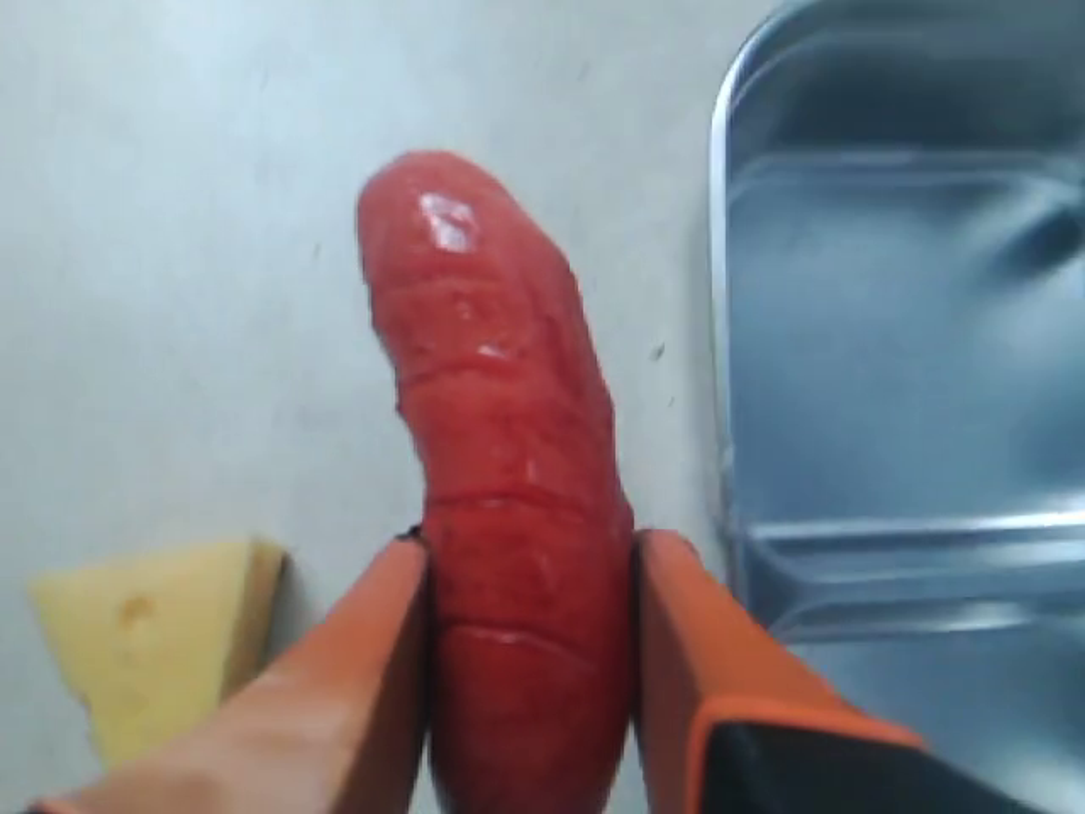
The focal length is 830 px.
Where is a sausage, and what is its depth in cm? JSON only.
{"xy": [506, 407], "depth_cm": 9.9}
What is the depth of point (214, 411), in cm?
22.8
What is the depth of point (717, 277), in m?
0.243
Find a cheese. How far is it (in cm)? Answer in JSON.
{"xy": [156, 635], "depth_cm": 18.2}
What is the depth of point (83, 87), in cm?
24.2
